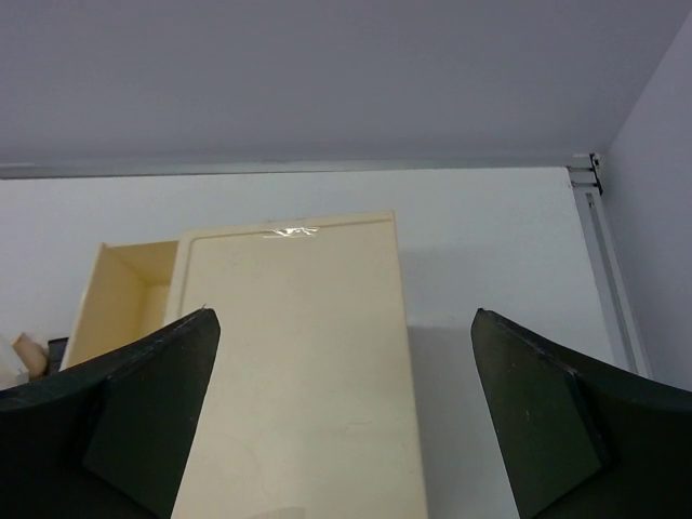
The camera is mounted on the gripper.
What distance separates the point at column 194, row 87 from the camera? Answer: Approximately 58.1 cm.
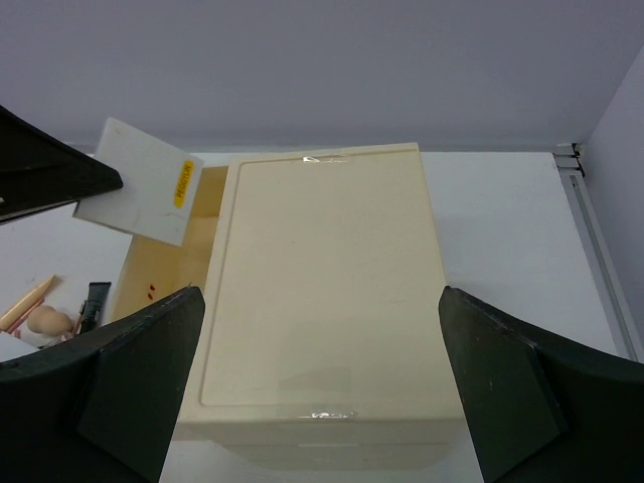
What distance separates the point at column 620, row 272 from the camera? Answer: Approximately 53.9 cm.
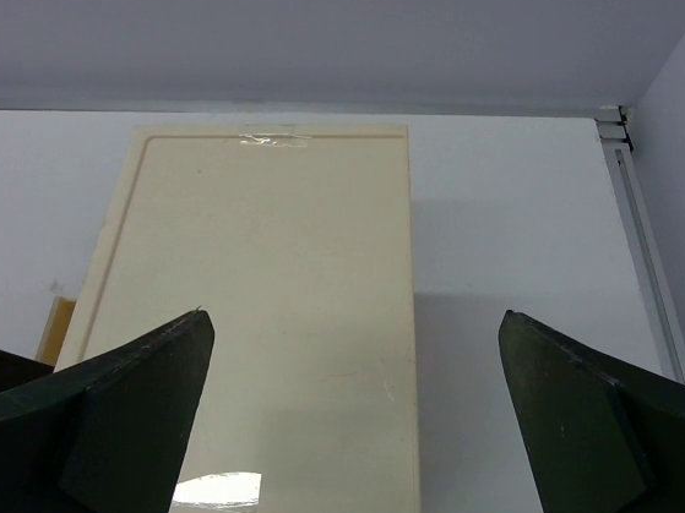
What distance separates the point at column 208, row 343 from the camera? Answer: Approximately 14.9 cm.
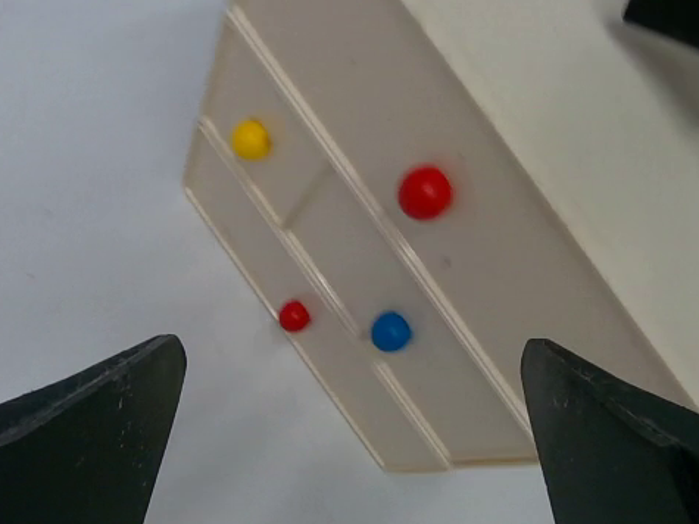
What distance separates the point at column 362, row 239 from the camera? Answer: Approximately 24.4 cm.
